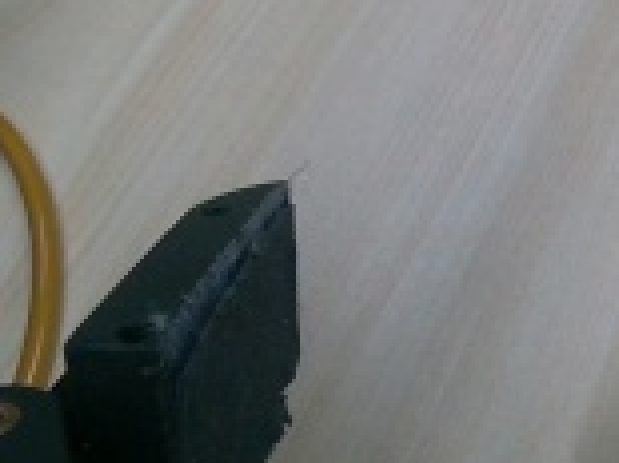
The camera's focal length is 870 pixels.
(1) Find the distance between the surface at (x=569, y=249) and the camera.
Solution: It's 16.1 cm away.
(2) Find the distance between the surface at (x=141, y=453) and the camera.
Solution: It's 7.5 cm away.
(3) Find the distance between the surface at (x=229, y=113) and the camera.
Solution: It's 19.5 cm away.
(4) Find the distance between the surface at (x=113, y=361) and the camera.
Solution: It's 7.3 cm away.
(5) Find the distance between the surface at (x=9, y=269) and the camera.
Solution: It's 18.7 cm away.
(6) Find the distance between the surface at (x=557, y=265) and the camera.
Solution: It's 16.0 cm away.
